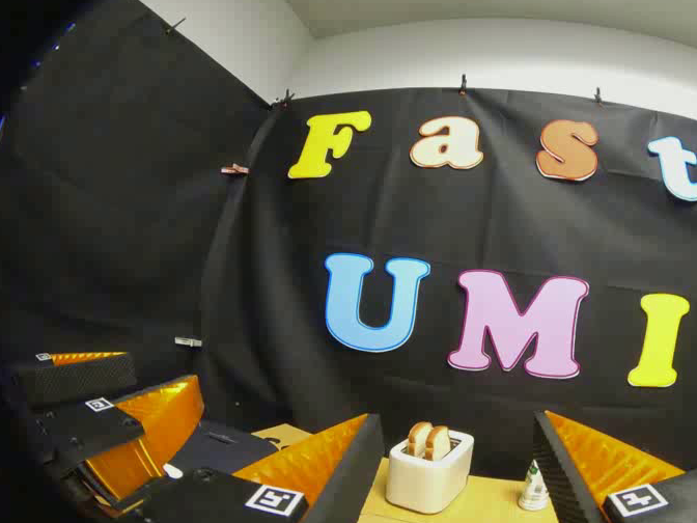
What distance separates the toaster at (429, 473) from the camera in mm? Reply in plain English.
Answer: About 501 mm from the camera.
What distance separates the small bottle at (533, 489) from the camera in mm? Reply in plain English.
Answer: About 451 mm from the camera.
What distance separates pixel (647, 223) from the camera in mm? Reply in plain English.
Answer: About 687 mm from the camera.
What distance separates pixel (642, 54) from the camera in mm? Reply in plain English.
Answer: About 893 mm from the camera.
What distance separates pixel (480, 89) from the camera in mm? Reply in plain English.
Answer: About 1083 mm from the camera.
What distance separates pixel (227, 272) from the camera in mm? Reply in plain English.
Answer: About 1181 mm from the camera.
